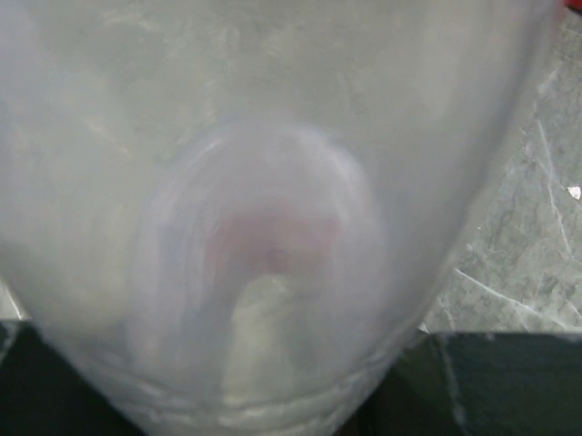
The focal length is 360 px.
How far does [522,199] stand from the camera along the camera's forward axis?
0.766ft

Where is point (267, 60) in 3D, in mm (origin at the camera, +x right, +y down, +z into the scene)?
(-17, -126, 280)

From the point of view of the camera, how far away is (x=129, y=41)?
11.59 inches

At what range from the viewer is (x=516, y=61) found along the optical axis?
0.26 m

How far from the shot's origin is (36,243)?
248 mm

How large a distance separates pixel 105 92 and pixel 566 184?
347 millimetres

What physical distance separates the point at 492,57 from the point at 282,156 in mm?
173

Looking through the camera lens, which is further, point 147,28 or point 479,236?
point 147,28

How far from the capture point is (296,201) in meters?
0.23

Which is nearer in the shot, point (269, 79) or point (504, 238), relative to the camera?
point (504, 238)

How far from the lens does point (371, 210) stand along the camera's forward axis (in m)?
0.23

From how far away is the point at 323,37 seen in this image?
280 mm

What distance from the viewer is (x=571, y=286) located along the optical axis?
0.22 m

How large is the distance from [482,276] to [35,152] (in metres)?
0.33

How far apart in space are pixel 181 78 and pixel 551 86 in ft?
0.91

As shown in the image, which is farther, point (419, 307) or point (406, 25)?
point (406, 25)

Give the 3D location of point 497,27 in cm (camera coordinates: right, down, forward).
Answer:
(15.8, -14.6, 26.6)

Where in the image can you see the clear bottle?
(273,182)
